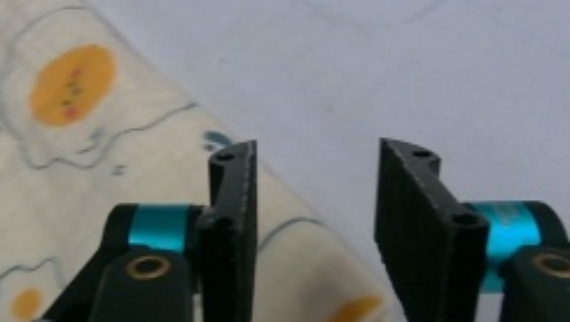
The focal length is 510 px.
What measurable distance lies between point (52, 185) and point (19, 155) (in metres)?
0.023

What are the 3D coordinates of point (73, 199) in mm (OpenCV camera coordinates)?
(-74, 13, 174)

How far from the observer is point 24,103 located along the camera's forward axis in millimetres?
204

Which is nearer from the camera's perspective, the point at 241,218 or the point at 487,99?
the point at 241,218

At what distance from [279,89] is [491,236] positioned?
0.120m

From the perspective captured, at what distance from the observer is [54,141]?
19.0 centimetres

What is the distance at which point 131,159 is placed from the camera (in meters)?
0.176

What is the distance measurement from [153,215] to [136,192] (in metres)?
0.093

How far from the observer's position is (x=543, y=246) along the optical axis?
7.5 centimetres

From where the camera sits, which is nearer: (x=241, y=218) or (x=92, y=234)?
(x=241, y=218)

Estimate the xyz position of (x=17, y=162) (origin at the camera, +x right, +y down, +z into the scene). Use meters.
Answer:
(-0.101, 0.000, 0.188)

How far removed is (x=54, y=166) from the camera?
0.183m

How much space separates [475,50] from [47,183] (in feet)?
0.519

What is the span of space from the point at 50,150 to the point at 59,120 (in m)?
0.014

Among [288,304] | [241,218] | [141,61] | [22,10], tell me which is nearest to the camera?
[241,218]

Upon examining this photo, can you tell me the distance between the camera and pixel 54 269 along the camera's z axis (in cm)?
16.0

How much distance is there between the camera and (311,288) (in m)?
0.130

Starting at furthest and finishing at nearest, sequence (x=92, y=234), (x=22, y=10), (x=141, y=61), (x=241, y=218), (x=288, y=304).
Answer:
(x=22, y=10) > (x=141, y=61) > (x=92, y=234) > (x=288, y=304) > (x=241, y=218)

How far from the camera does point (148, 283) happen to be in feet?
0.210

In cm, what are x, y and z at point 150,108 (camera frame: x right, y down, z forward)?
(-4.9, -1.9, 18.4)

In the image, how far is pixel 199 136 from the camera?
0.567ft

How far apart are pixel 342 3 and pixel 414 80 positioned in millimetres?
49

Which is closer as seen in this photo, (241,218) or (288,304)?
(241,218)
